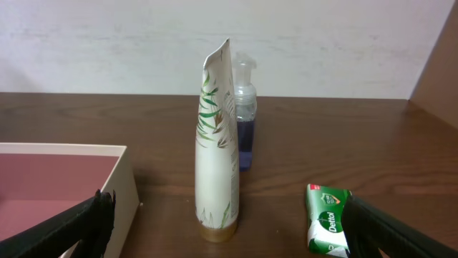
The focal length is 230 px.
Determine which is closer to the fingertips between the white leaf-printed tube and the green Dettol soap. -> white leaf-printed tube
